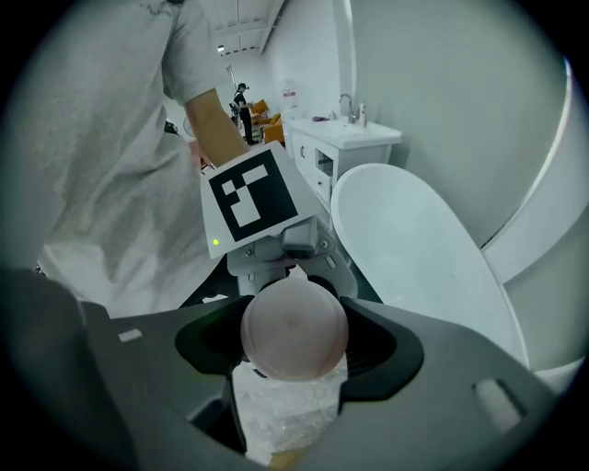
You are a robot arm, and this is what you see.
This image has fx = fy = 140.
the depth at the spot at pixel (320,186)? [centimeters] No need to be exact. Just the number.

112

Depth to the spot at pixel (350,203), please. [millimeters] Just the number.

637

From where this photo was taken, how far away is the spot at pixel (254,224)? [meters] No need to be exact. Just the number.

0.09

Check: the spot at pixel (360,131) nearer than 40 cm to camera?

No.

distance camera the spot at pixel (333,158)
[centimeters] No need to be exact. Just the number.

78

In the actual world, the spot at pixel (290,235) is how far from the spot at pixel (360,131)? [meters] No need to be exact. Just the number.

1.07

